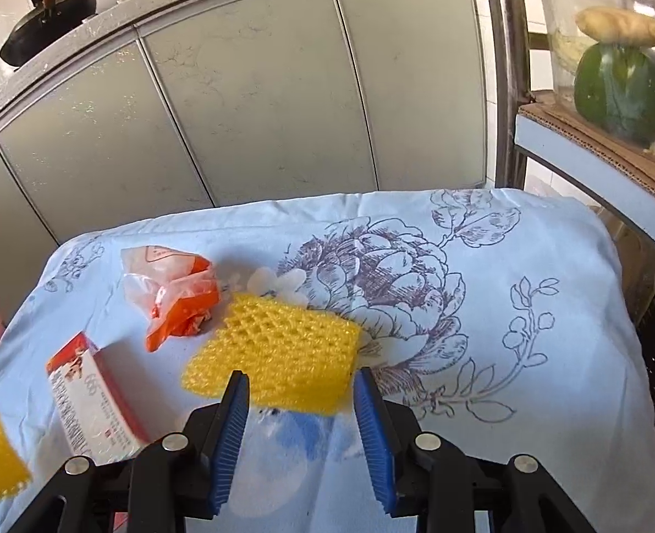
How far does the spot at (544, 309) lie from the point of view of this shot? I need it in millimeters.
147 mm
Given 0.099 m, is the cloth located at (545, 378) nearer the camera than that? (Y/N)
N
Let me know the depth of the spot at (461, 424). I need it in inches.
4.9 in
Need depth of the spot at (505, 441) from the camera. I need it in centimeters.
11.3 cm
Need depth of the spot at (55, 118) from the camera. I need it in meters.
0.478 m
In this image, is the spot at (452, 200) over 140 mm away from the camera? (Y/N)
Y
